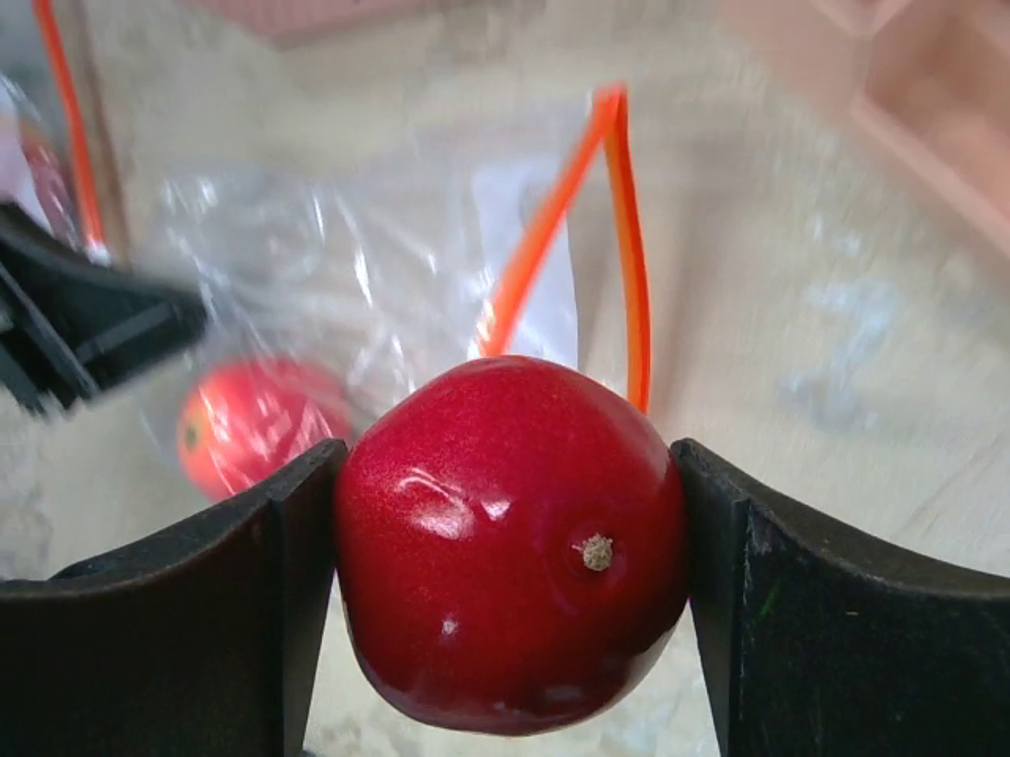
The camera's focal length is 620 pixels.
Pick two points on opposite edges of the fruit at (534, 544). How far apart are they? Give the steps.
True size ≈ 6.6 cm
Edge pixels: (337, 551), (685, 540)
Size in pixels = √((685 - 337)² + (551 - 540)²) = 348 px
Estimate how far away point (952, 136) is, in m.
0.21
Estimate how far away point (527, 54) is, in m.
0.29
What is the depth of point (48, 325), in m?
0.28
